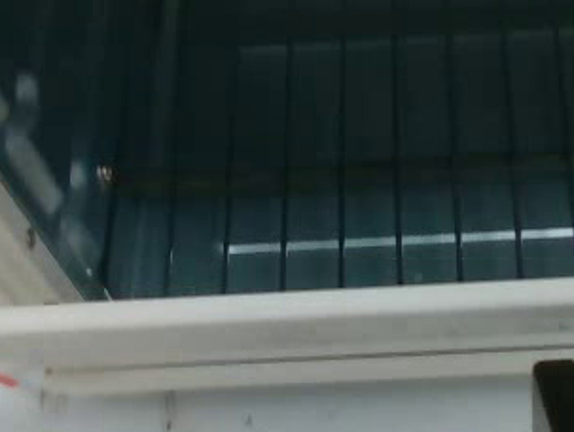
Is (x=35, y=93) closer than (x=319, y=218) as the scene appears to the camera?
Yes

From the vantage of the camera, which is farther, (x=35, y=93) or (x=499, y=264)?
(x=499, y=264)

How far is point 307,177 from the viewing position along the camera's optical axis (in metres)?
0.507

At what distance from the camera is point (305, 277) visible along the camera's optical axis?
1.598ft

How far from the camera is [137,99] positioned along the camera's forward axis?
510 mm

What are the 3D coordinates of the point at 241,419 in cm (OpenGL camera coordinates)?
(-1.9, -8.5, -47.6)

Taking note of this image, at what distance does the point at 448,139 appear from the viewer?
0.506 m

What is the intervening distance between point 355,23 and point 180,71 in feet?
0.276

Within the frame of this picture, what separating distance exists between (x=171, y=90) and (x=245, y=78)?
34 millimetres

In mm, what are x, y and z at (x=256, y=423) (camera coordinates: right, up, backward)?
(-13, -86, -474)

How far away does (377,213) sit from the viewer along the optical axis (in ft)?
1.623

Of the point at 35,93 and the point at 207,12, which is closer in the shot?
the point at 35,93

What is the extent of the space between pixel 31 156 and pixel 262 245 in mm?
128

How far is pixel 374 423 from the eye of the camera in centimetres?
46.5

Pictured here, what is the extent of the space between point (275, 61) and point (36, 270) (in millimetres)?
190

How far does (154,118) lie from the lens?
51.4 centimetres

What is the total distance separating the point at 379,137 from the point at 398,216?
1.61 inches

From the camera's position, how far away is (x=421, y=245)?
48.6 cm

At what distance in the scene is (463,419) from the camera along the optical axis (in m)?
0.459

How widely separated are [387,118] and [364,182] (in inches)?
1.36

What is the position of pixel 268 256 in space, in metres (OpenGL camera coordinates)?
(-0.008, -0.017, -0.492)
